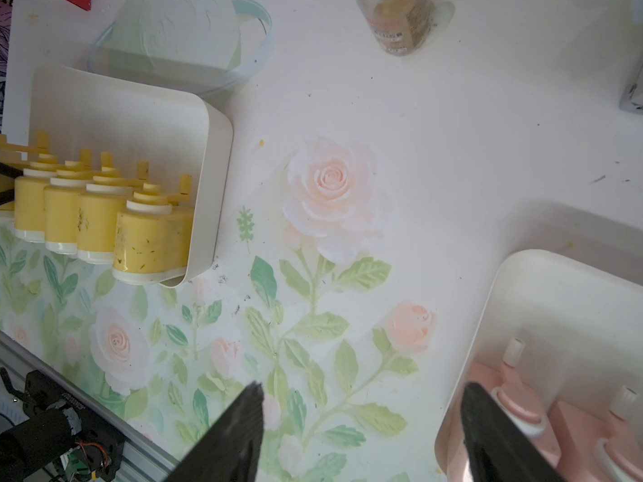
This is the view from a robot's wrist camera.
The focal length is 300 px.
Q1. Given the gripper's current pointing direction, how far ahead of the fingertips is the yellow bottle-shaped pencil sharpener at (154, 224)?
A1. 18.3 centimetres

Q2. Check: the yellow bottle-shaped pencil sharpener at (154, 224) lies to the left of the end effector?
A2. Yes

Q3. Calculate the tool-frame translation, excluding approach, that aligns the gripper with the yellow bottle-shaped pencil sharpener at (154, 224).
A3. Left 19.1 centimetres, down 3.7 centimetres

